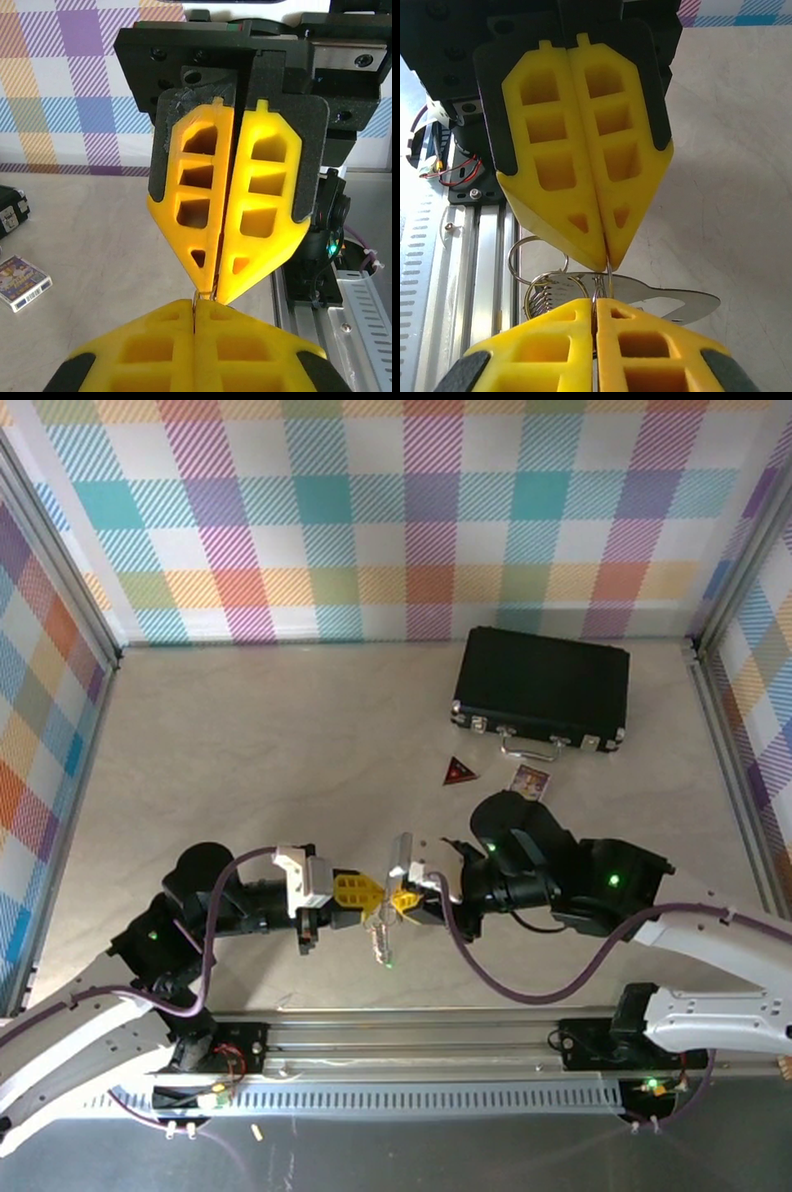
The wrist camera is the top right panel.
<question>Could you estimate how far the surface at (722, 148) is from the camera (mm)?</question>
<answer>460 millimetres</answer>
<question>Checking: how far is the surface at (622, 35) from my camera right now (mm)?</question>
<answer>91 millimetres</answer>
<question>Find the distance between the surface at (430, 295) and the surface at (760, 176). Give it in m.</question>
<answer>0.433 metres</answer>
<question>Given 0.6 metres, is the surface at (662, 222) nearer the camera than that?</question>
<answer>Yep</answer>
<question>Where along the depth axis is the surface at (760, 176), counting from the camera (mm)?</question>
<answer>438 millimetres</answer>
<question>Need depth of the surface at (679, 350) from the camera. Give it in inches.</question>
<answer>2.5 inches</answer>
